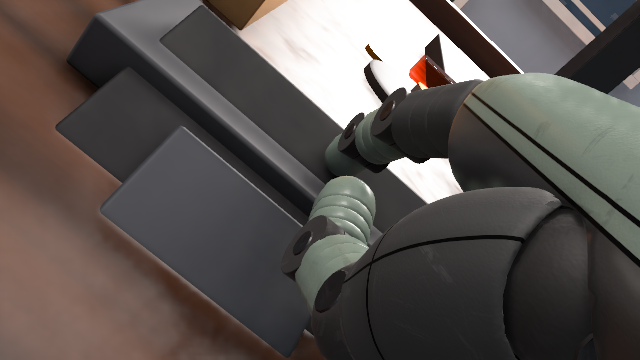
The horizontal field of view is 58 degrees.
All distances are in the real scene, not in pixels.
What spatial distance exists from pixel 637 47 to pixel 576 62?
69 millimetres

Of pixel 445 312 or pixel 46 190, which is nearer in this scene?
pixel 445 312

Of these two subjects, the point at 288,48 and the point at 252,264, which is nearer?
the point at 252,264

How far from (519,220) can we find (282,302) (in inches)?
4.92

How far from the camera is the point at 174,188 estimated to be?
0.199 m

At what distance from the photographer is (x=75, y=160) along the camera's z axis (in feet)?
0.626

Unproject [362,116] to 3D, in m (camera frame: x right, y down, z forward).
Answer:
(0.017, -0.025, 0.228)

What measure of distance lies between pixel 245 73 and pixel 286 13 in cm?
25.4

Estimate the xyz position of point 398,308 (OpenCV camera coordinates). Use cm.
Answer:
(1.4, 2.3, 10.6)

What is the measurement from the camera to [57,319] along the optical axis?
0.147 meters

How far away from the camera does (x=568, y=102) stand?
0.111m

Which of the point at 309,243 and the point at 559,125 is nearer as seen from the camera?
the point at 559,125

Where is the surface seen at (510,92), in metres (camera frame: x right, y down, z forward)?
(0.042, -0.019, 0.128)

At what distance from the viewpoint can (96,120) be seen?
20.4 centimetres

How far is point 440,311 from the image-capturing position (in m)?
0.098

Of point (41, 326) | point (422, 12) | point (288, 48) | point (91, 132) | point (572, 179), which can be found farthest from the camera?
point (422, 12)

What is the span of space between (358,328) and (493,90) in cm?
6.3

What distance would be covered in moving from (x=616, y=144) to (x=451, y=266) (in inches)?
1.26

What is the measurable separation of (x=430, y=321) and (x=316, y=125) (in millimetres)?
167

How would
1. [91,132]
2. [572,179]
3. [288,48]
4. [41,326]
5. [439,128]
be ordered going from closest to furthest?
1. [572,179]
2. [41,326]
3. [439,128]
4. [91,132]
5. [288,48]

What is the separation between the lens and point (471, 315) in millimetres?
93

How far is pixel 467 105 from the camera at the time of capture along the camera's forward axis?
14.4 centimetres

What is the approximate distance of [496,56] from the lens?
1.185 meters
